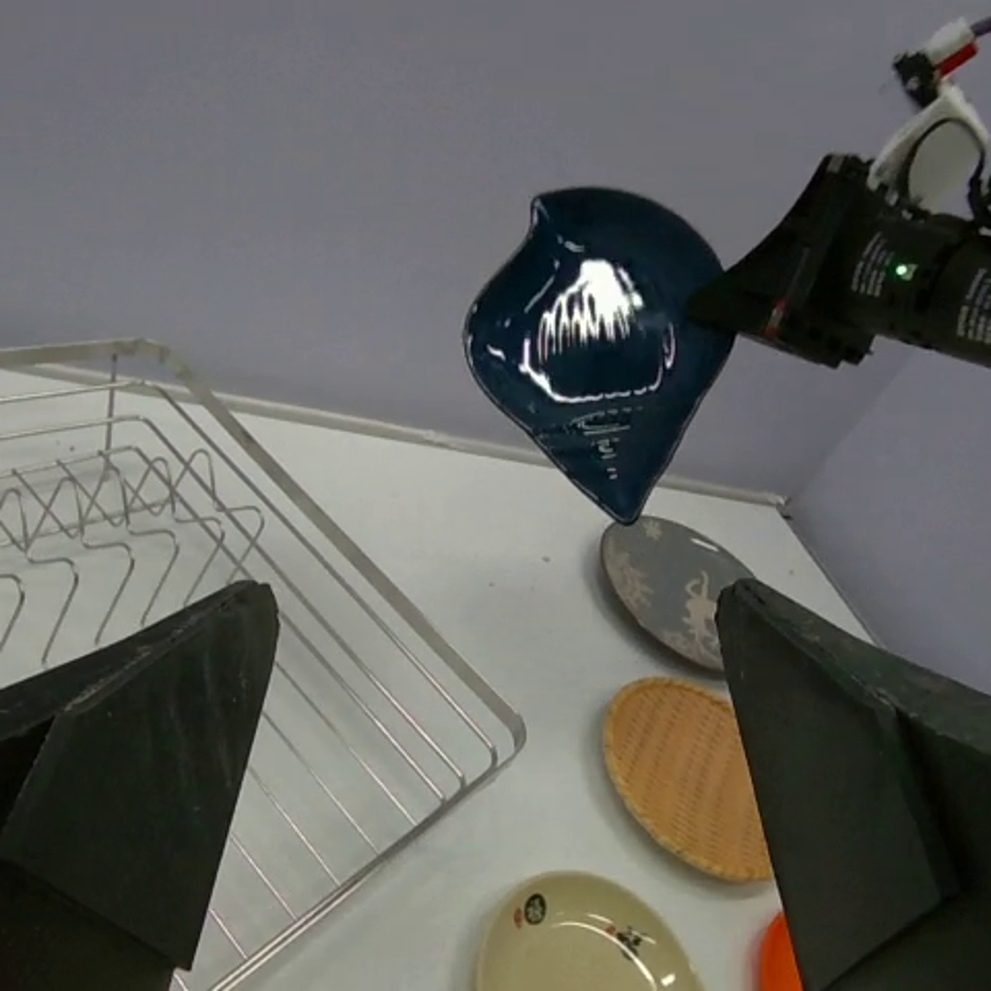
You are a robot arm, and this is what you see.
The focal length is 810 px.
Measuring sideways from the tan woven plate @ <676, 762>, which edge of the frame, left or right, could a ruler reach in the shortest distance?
right
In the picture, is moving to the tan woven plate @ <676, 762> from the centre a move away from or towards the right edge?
towards
